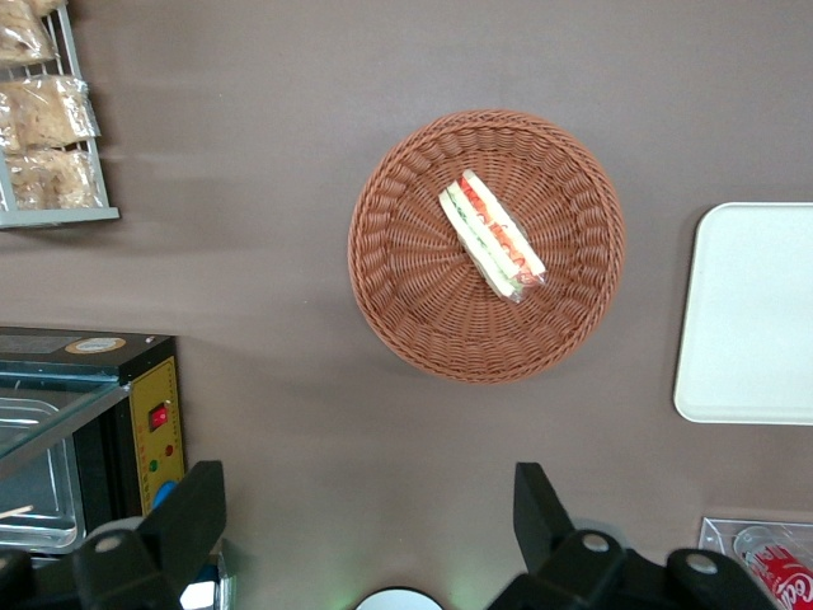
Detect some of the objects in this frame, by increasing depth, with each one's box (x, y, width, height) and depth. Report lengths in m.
- wrapped sandwich: [440, 170, 106, 132]; 0.477 m
- black toaster oven: [0, 327, 185, 232]; 0.515 m
- bagged bread: [0, 75, 99, 75]; 0.534 m
- bagged bread: [6, 150, 97, 60]; 0.542 m
- gray wire rack: [0, 4, 119, 225]; 0.545 m
- red soda can: [734, 526, 79, 84]; 0.556 m
- brown wicker basket: [348, 111, 277, 273]; 0.583 m
- metal baking tray: [0, 398, 85, 156]; 0.584 m
- clear plastic container: [699, 517, 114, 93]; 0.589 m
- white tray: [675, 202, 138, 222]; 0.589 m

